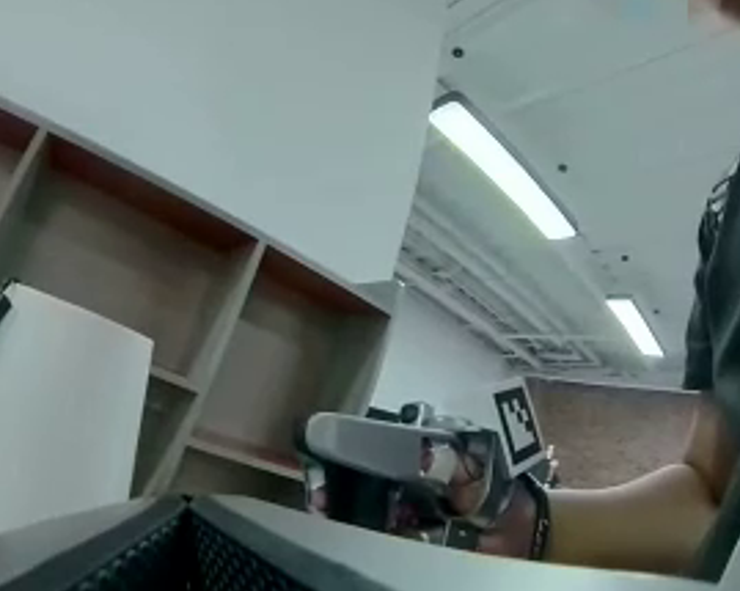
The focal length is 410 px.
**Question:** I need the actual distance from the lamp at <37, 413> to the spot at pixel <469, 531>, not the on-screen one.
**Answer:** ~30.3 centimetres

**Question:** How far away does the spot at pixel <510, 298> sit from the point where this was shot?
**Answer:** Its depth is about 427.2 centimetres.

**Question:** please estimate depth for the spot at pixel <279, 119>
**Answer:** 73.6 centimetres or so.

